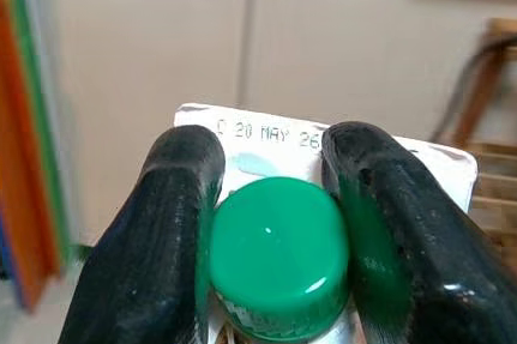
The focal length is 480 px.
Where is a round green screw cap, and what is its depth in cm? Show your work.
Pixel: (278, 239)
Edge pixels: (279, 177), (279, 341)
Size in the image = 341 - 177 = 164 px
Real size ≈ 2.8 cm
Distance from the camera = focal length × real size / size in the image = 480 × 2.8 / 164 = 8.2 cm
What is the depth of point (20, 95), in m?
0.69
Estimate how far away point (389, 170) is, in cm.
7.5
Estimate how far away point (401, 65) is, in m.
0.61
